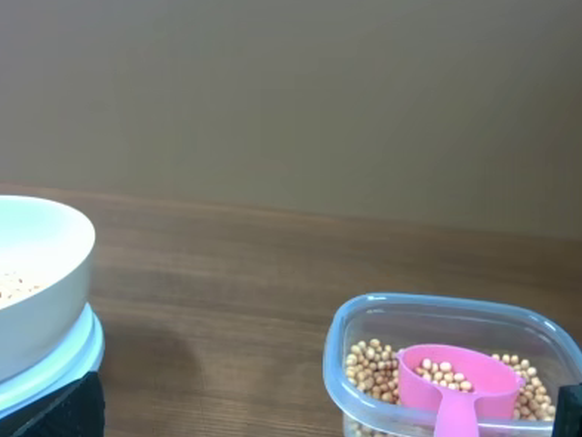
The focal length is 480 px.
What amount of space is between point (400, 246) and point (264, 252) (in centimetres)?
16.2

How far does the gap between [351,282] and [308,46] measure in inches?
10.75

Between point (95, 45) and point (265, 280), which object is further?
point (95, 45)

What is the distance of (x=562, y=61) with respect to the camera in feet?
1.71

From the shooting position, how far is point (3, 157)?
0.67m

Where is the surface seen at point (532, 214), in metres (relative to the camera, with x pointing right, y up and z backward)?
(0.316, 0.006, -0.600)

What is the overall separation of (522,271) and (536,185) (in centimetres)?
13.0

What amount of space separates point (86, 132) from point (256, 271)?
0.31 meters

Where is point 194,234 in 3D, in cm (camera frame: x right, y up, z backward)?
(-10.9, -1.9, -56.7)

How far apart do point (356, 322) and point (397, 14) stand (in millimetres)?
366

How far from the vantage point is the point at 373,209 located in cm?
62.6

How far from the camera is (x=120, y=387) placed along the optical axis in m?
0.35

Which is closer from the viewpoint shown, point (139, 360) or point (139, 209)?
point (139, 360)

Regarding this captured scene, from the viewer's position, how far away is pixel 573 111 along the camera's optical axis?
542mm

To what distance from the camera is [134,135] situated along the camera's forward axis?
628mm

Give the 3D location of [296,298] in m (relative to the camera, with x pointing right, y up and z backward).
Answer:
(0.007, -0.076, -0.458)

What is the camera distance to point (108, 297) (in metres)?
0.45

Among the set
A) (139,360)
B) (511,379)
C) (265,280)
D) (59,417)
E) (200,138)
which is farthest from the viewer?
(200,138)

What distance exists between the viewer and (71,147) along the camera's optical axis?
2.122 ft

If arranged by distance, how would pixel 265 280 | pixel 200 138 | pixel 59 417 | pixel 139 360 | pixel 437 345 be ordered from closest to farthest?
pixel 59 417 → pixel 437 345 → pixel 139 360 → pixel 265 280 → pixel 200 138

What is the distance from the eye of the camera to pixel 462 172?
0.59 metres

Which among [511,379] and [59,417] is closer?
[59,417]

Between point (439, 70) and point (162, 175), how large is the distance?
0.37 m
